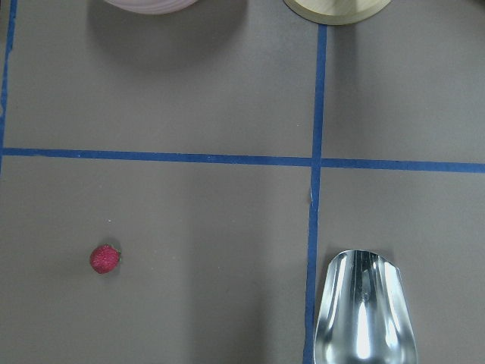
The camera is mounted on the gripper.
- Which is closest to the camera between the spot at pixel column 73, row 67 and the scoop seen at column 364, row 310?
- The scoop seen at column 364, row 310
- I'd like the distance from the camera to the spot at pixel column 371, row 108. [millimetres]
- Around 387 mm
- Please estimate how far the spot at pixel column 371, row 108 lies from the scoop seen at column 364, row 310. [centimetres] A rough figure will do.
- Around 22 cm
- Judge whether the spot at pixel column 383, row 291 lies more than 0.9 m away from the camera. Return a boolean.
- False
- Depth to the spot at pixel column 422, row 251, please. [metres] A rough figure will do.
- Around 0.37 m
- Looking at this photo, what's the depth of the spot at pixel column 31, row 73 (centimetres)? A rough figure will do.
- Around 45 cm
